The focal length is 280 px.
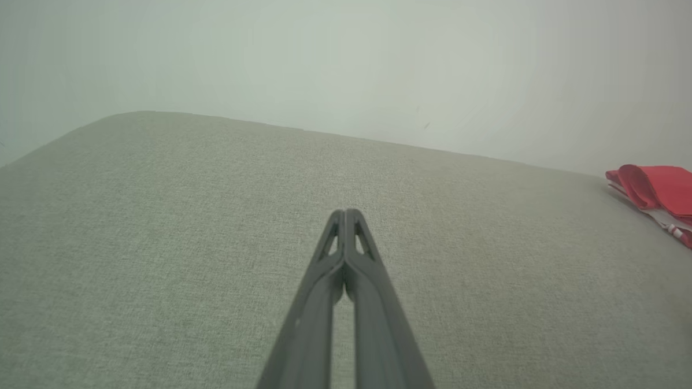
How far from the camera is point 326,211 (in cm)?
28.7

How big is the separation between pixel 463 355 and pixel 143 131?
0.48 meters

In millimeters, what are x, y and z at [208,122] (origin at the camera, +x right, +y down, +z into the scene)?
(-222, -117, 456)

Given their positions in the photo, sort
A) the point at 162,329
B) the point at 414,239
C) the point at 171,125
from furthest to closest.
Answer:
the point at 171,125
the point at 414,239
the point at 162,329

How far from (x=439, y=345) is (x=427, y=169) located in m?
0.27

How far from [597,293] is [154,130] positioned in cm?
57.4

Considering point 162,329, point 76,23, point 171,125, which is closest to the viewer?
point 162,329

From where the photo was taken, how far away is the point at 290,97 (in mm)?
638

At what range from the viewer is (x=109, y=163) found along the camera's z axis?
0.31 m

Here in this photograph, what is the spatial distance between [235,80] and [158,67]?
6.48 inches

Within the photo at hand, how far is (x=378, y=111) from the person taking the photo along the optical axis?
2.162 ft

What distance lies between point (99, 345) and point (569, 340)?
34.0cm

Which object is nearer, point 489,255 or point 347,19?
point 489,255

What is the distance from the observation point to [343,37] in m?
0.59

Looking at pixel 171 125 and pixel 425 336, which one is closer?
pixel 425 336

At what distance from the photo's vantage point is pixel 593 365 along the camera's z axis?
204mm

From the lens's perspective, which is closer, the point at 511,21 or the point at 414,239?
the point at 414,239

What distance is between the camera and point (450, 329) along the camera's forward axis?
208 millimetres

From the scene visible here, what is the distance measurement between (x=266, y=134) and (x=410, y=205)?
10.08 inches

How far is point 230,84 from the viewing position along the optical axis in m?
0.62

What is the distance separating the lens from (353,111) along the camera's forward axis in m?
0.66

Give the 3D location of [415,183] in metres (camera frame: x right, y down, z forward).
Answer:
(0.091, -0.014, 0.367)

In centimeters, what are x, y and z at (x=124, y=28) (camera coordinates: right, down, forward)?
(-45.3, -34.1, 56.0)
